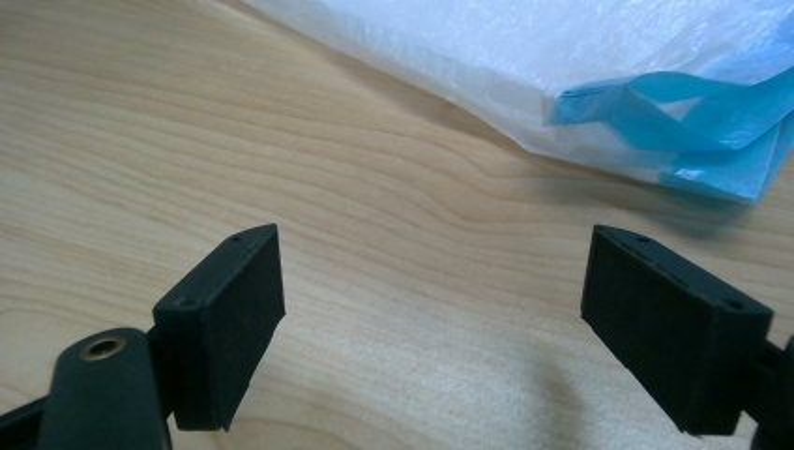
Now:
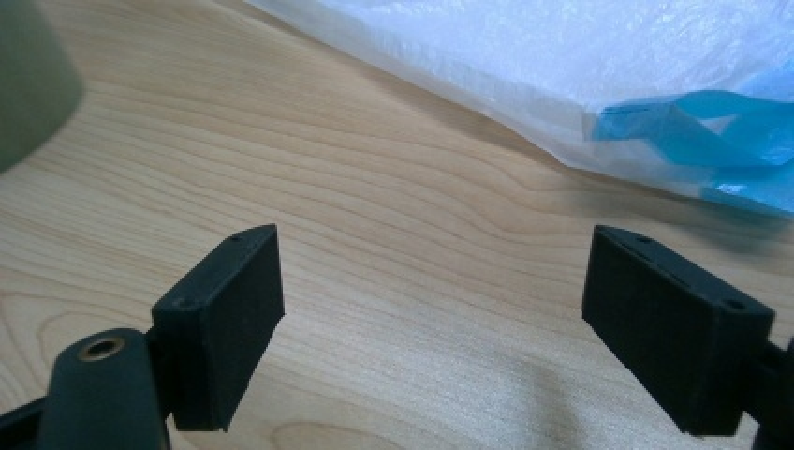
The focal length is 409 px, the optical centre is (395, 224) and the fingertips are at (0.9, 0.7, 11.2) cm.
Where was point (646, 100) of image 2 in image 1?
[602, 82]
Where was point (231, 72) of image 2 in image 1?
[194, 58]
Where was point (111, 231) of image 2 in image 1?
[59, 224]
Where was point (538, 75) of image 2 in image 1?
[505, 60]
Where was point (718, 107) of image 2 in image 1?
[676, 90]
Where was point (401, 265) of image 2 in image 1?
[356, 255]
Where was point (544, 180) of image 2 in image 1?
[505, 167]
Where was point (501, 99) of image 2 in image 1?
[463, 84]
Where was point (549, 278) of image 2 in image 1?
[505, 267]
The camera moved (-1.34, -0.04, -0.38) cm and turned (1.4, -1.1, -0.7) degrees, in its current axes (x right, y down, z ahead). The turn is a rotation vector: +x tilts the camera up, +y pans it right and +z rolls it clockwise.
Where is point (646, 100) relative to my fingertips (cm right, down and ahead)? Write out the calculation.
In image 1: (602, 82)
Lens distortion: small
Corrected for the turn = (602, 82) rotated by (-1.4, 1.1, 0.7) degrees = (612, 94)
Parallax in x = 612 - 646 = -34 px
Pixels from centre = 612 - 395 = 217 px
Depth = (focal length × move right - pixels from centre × move ahead) / parallax = (409 × (-1.34) - 217 × (-0.38)) / (-34) = (-548.06 - (-82.46)) / (-34) = -465.6 / (-34) = 13.7 cm
Right of the camera = (x - centre x) × depth / focal length = (646 - 395) × 13.7 / 409 = 8.4 cm
Down from the camera = (y - centre y) × depth / focal length = (100 - 224) × 13.7 / 409 = -4.2 cm
From the fingertips = (right, down, depth) - fingertips = (8.4, -4.2, 13.7) - (0.9, 0.7, 11.2) = (7.5, -4.9, 2.5) cm
Would closing now pinch that exact spot? no
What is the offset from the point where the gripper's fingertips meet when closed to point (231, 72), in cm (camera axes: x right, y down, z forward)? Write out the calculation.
In image 1: (194, 58)
Lens distortion: small
Corrected for the turn = (194, 58) rotated by (-1.4, 1.1, 0.7) degrees = (207, 69)
Parallax in x = 207 - 231 = -24 px
Pixels from centre = 207 - 395 = -188 px
Depth = (focal length × move right - pixels from centre × move ahead) / parallax = (409 × (-1.34) - (-188) × (-0.38)) / (-24) = (-548.06 - 71.44) / (-24) = -619.5 / (-24) = 25.8 cm
Right of the camera ≈ -10.5 cm
Down from the camera ≈ -9.7 cm
From the fingertips = (right, down, depth) - fingertips = (-10.5, -9.7, 25.8) - (0.9, 0.7, 11.2) = (-11.4, -10.4, 14.6) cm
Would closing now pinch that exact spot? no
